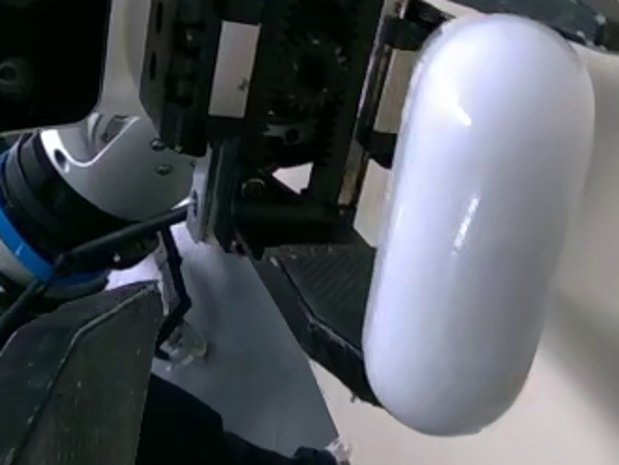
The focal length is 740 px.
[request] Would you mind estimating how wide the case is, in meters? Leave out the unit.
[reply] 0.021
[request] What is the true length of the case, not its size in pixels, in meters? Leave out the unit.
[reply] 0.049
